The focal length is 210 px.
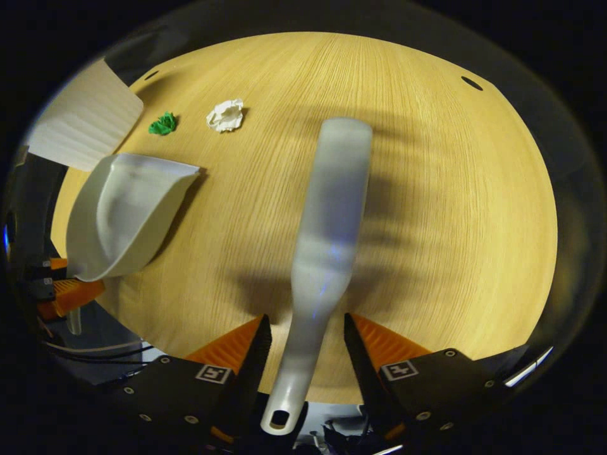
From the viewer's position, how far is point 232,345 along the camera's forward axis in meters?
0.097

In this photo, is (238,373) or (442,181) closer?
(238,373)

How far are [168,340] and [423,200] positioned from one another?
31.4 centimetres

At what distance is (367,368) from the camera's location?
0.268 feet

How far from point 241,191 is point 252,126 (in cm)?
8.1

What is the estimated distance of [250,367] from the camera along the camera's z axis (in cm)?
8.5

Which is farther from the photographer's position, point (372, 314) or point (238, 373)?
point (372, 314)

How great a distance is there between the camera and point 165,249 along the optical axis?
0.177 metres

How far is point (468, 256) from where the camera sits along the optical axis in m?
0.148

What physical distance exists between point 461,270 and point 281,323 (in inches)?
6.84

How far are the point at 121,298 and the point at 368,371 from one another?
298 mm

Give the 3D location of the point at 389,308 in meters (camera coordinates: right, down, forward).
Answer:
(0.073, 0.074, 0.151)

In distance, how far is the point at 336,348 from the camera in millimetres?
150

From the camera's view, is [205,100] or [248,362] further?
[205,100]

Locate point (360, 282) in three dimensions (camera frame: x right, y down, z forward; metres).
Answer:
(0.046, 0.049, 0.157)

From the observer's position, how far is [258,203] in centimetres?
17.0

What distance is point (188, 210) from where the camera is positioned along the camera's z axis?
18.0cm
